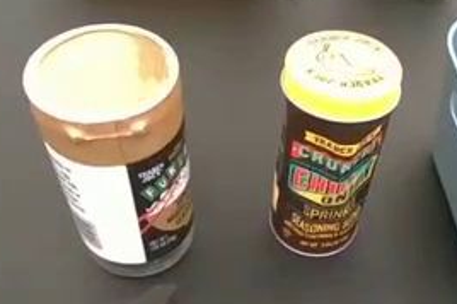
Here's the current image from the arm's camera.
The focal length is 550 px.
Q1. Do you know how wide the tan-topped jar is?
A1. 5.4 cm

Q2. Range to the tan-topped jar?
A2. 20.1 cm

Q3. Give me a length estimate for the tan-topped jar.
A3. 11.8 cm

